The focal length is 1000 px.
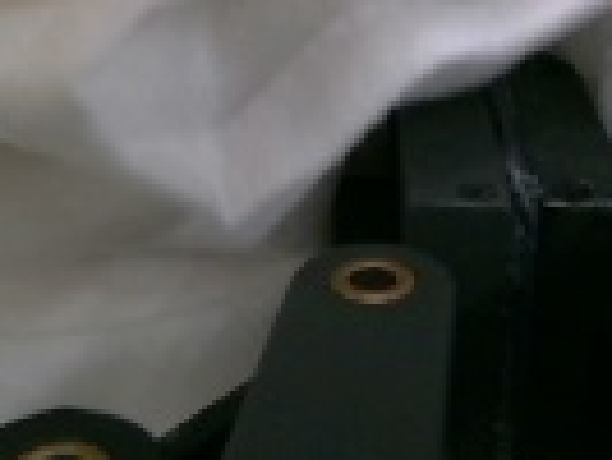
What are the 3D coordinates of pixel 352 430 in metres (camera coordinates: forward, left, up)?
(0.063, -0.003, -0.012)

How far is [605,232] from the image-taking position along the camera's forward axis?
8.4cm

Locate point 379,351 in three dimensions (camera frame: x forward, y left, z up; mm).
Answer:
(70, -5, -8)

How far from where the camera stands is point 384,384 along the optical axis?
0.067m

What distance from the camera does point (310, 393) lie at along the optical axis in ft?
0.218

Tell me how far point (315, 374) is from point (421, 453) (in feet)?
0.033

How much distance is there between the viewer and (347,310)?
0.244 feet

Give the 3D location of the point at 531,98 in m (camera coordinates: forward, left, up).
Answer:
(0.105, -0.024, 0.014)

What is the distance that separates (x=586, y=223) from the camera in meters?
0.084

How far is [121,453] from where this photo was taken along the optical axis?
66mm

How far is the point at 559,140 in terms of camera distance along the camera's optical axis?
0.308ft

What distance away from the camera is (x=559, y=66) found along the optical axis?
11.6cm

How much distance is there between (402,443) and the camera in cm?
6.2
